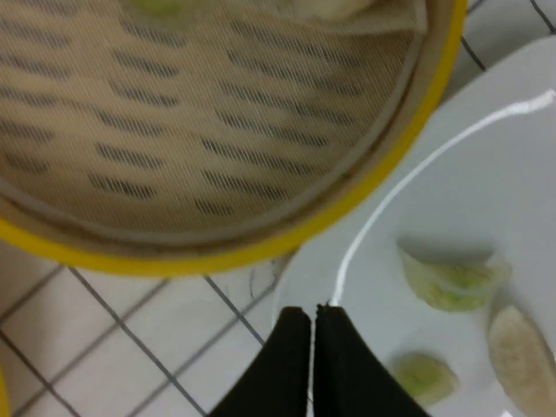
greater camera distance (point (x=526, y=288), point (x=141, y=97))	Point (x=526, y=288).
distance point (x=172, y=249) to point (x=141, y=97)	7.4 cm.
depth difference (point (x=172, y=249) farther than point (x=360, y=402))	15.5 cm.
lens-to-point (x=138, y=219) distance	24.6 cm.
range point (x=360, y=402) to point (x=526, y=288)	24.7 cm.
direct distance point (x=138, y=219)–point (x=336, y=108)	10.9 cm.
